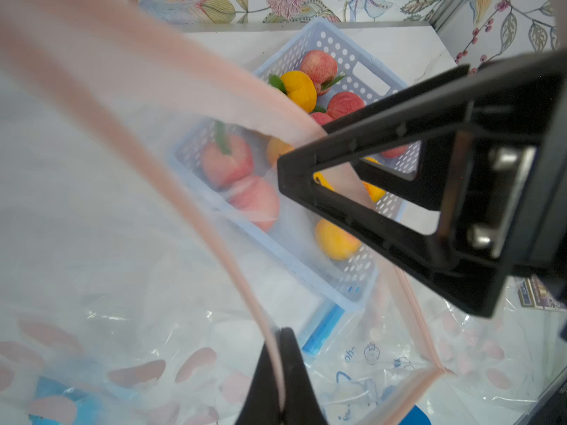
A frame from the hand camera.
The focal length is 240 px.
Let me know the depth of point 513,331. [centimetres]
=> 39.1 cm from the camera.
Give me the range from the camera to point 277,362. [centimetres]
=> Depth: 7.6 cm.
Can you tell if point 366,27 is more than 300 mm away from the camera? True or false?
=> True.
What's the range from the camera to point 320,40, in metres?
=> I'd say 0.384 m.
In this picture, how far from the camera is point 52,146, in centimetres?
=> That's 28.7 cm.
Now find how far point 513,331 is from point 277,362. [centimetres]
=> I get 50.4 cm.
